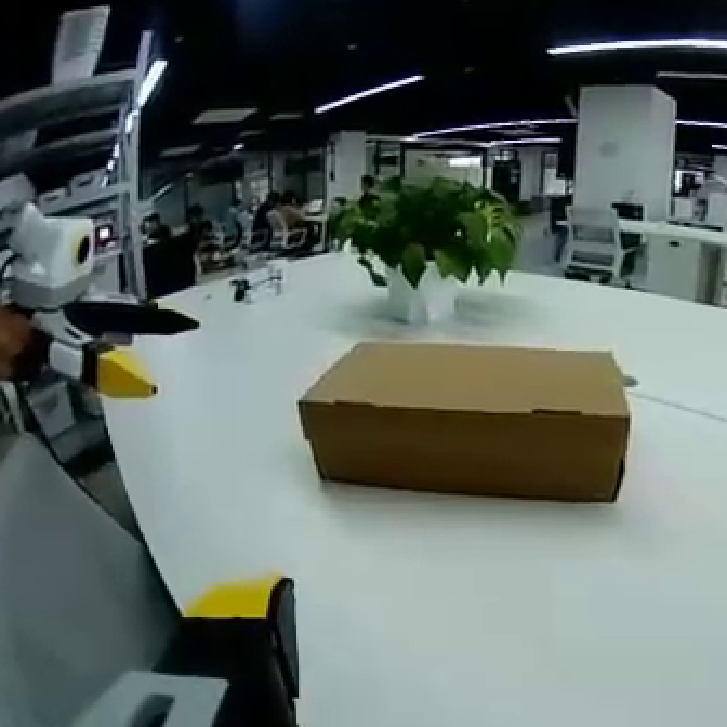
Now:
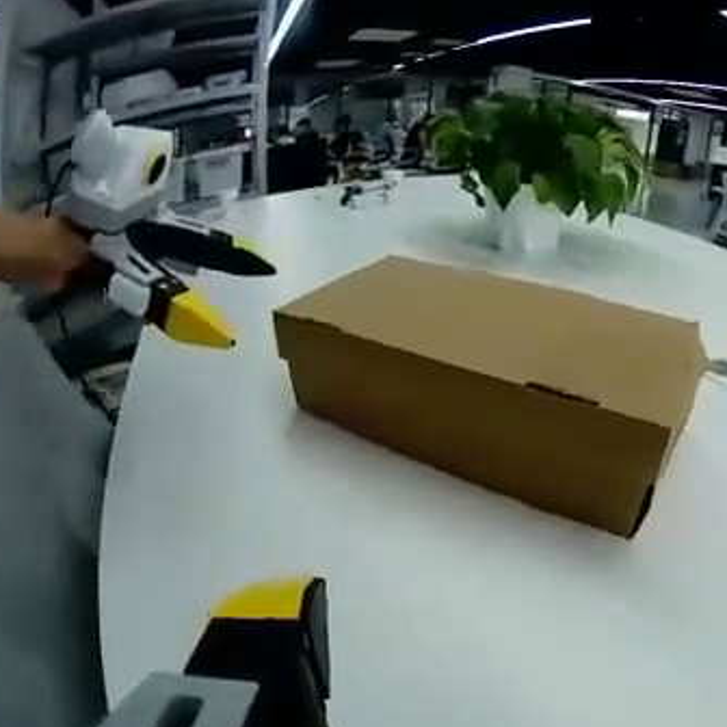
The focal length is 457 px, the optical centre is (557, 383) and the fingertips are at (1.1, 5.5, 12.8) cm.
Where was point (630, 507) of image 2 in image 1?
[609, 479]
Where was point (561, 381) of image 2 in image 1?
[548, 405]
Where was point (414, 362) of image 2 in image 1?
[431, 415]
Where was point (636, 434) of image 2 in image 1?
[608, 428]
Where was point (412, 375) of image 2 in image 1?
[424, 426]
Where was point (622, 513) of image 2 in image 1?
[601, 486]
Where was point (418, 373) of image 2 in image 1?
[430, 423]
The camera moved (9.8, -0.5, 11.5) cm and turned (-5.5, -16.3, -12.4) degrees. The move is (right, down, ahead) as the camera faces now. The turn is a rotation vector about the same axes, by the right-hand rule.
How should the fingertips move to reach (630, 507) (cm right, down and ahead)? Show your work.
Match in image 1: (609, 479)
Lens distortion: small
Corrected for the turn = (609, 479) rotated by (5.5, 16.3, 12.4) degrees = (727, 463)
Disparity in x = 727 - 630 = 97 px
Pixels from centre = 727 - 557 = 170 px
Depth = (focal length * move right - pixels from centre * move ahead) / disparity = (457 * 9.8 - 170 * 11.5) / 97 = (4478.6 - 1955) / 97 = 2523.6 / 97 = 26.0 cm
Right of the camera ~ 4.3 cm
Down from the camera ~ 7.3 cm
Offset = (right, down, depth) - fingertips = (4.3, 7.3, 26.0) - (1.1, 5.5, 12.8) = (3.2, 1.8, 13.2) cm
Is that point where the fingertips would close? no
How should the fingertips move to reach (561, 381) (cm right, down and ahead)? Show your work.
Match in image 1: (548, 405)
Lens distortion: small
Corrected for the turn = (548, 405) rotated by (5.5, 16.3, 12.4) degrees = (680, 373)
Disparity in x = 680 - 561 = 119 px
Pixels from centre = 680 - 557 = 123 px
Depth = (focal length * move right - pixels from centre * move ahead) / disparity = (457 * 9.8 - 123 * 11.5) / 119 = (4478.6 - 1414.5) / 119 = 3064.1 / 119 = 25.7 cm
Right of the camera = (x - centre x) * depth / focal length = (561 - 557) * 25.7 / 457 = 0.2 cm
Down from the camera = (y - centre y) * depth / focal length = (381 - 383) * 25.7 / 457 = -0.1 cm
Offset = (right, down, depth) - fingertips = (0.2, -0.1, 25.7) - (1.1, 5.5, 12.8) = (-0.9, -5.6, 12.9) cm
Is that point where the fingertips would close? no
